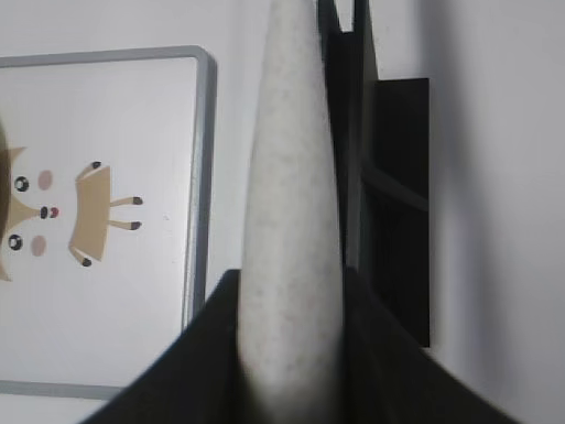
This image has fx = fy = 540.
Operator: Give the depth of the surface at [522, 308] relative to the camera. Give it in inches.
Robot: 11.4
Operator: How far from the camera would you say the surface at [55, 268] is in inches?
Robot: 13.7
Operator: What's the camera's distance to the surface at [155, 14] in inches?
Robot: 14.0
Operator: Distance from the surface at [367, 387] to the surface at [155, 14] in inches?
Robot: 13.1
